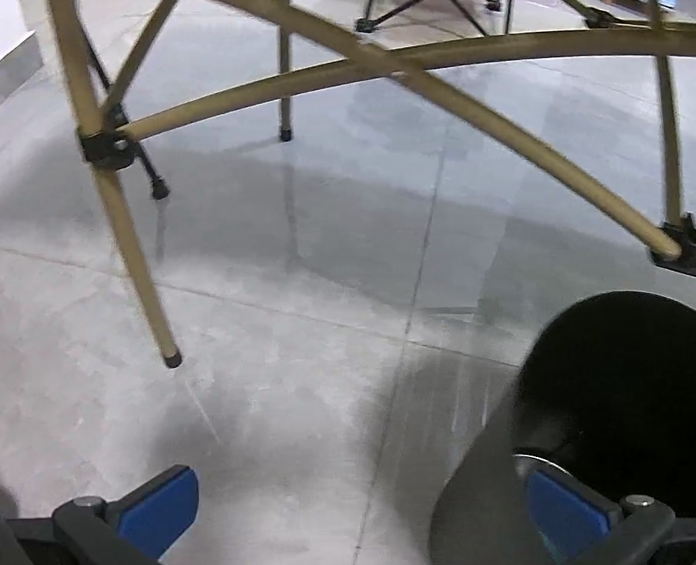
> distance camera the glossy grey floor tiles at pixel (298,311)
61.3 cm.
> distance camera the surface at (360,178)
76.3 cm.
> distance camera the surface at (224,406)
53.4 cm.
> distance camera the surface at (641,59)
119.9 cm.
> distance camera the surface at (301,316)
60.8 cm.
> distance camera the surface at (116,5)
123.6 cm.
